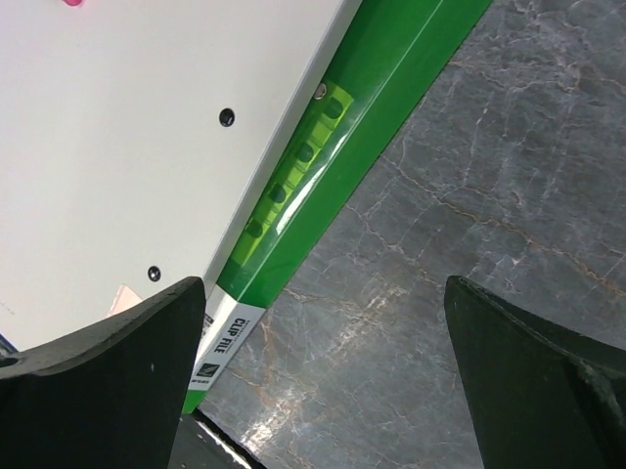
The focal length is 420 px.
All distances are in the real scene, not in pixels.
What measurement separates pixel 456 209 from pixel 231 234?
0.345 ft

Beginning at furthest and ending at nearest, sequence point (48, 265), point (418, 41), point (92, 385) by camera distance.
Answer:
1. point (48, 265)
2. point (418, 41)
3. point (92, 385)

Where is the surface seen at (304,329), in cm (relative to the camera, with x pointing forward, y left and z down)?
(23.1, 0.4, 5.2)

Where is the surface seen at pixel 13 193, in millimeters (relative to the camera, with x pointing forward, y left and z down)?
(246, 171, -23)

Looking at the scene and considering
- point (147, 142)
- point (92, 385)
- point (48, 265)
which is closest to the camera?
point (92, 385)

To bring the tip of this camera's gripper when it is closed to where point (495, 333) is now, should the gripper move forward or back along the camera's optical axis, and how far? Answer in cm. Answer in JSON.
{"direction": "back", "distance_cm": 4.7}

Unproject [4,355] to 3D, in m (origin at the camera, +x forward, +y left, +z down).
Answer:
(0.297, 0.212, 0.083)

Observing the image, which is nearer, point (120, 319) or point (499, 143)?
point (120, 319)

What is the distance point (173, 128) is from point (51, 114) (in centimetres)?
8.0

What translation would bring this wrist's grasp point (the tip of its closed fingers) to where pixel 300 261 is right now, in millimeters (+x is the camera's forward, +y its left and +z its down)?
(71, 10, -3)

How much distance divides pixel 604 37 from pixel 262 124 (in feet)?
0.464

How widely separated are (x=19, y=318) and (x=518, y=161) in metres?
0.292

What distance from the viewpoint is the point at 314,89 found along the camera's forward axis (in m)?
0.181

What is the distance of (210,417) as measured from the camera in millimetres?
265

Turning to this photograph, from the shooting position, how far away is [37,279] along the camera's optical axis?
0.817 feet

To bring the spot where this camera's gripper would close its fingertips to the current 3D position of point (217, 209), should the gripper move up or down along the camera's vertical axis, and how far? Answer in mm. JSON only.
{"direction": "up", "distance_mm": 29}

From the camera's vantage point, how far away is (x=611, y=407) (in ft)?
0.197

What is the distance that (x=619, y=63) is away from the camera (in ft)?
0.534

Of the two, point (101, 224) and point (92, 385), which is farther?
point (101, 224)

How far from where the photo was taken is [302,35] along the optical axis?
0.548 ft

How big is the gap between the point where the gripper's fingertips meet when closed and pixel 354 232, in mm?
66

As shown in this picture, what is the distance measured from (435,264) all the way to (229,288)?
0.346 feet

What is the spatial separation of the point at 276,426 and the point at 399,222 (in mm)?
144

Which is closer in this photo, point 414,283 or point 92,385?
point 92,385

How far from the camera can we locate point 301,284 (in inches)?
8.86

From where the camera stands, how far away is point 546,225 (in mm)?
184

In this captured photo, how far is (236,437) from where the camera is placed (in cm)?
26.2
